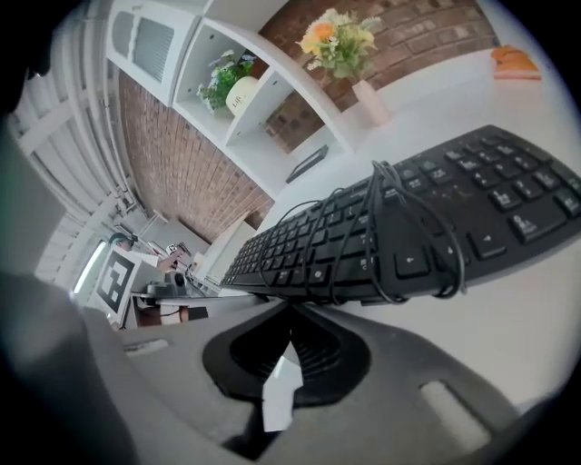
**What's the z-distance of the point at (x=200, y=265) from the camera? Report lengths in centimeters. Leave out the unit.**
119.4

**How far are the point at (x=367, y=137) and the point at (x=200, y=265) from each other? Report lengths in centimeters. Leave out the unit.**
153.4

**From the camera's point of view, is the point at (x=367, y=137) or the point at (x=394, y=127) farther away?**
point at (x=367, y=137)

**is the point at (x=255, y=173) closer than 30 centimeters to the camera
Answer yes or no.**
no

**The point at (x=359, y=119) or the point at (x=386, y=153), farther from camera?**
point at (x=359, y=119)

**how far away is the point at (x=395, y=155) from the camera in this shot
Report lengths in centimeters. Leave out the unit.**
16.9

